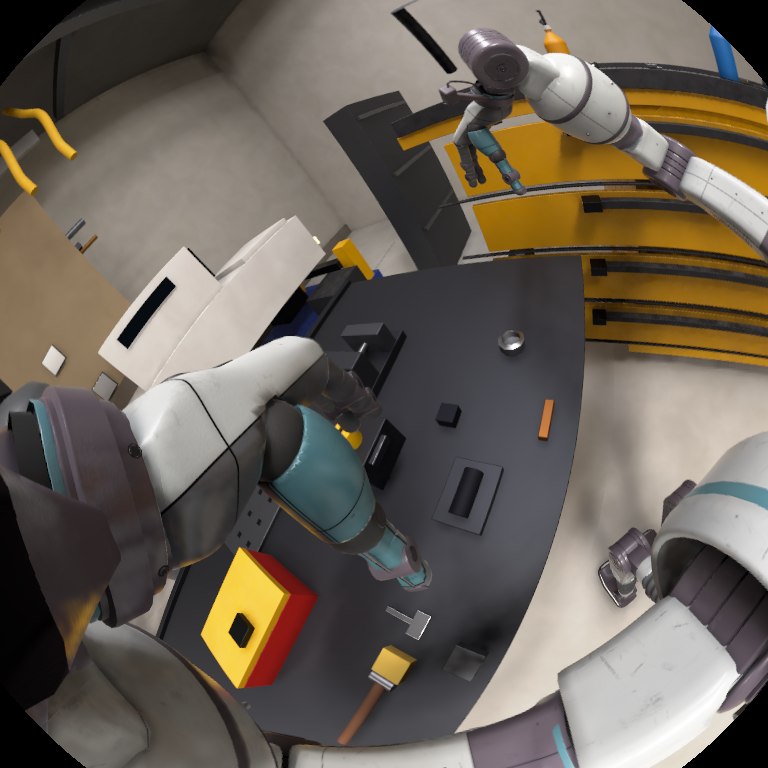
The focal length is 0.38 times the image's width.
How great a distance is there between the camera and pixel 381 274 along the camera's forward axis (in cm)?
273.8

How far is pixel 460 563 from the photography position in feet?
1.31

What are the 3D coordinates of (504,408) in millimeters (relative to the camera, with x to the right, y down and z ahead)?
(229, 47, 523)

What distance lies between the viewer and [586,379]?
125.7 centimetres

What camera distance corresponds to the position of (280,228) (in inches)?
80.99

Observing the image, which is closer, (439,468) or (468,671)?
(468,671)

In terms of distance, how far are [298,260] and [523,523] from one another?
2402 mm

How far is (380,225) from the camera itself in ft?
13.37

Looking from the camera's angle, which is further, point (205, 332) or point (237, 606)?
point (205, 332)

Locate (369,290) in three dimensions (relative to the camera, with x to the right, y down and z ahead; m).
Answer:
(-0.054, -0.351, 1.060)

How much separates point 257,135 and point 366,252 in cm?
263.5

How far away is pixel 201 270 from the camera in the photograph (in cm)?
163.8

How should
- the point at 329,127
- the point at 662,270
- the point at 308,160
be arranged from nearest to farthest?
the point at 662,270 < the point at 329,127 < the point at 308,160

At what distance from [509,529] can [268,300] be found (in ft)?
7.10

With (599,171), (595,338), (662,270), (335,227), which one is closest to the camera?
(599,171)

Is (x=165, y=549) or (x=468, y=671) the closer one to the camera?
(x=165, y=549)

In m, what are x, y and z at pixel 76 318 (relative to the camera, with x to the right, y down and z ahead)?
(-2.301, -0.490, 1.278)

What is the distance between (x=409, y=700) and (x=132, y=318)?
6.912 ft

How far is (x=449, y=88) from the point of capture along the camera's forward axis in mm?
222

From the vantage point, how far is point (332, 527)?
0.10 meters

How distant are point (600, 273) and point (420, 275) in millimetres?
633

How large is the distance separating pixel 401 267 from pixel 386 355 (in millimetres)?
2420

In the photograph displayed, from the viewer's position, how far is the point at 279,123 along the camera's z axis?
9.728ft
